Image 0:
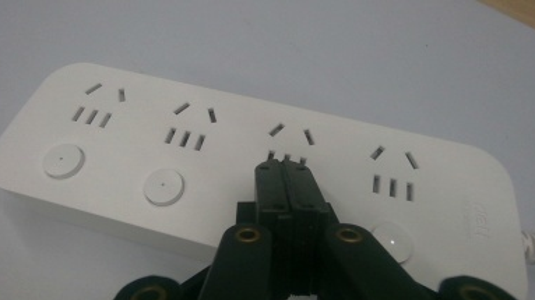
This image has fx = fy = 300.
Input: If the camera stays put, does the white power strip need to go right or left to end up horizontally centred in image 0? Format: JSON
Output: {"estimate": "right"}
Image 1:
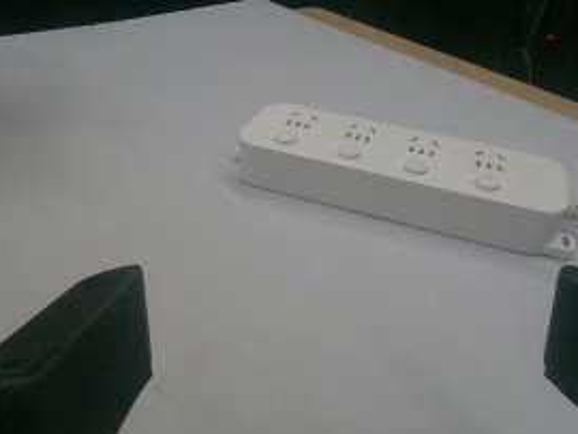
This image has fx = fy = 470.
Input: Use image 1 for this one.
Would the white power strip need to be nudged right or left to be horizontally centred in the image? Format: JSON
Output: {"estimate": "left"}
